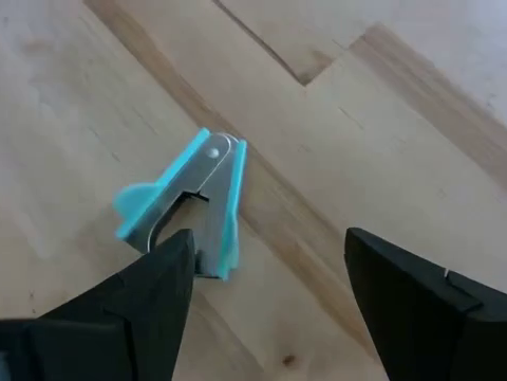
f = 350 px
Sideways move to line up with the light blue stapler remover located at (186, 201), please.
left 1.3 inches
